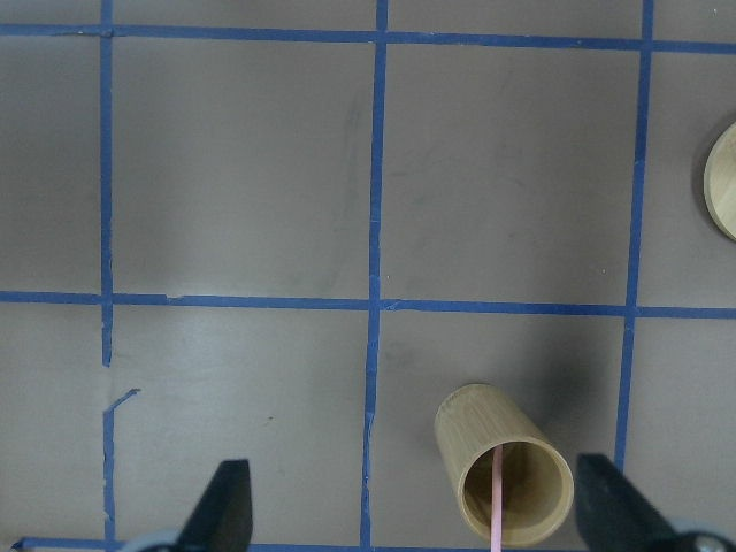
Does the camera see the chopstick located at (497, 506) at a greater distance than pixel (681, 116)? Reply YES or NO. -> NO
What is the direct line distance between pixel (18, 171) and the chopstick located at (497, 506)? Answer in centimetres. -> Roughly 49.5 centimetres in a straight line.
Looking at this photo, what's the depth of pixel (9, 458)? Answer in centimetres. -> About 50.2 centimetres from the camera.
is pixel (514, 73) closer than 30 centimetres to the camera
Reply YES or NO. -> NO
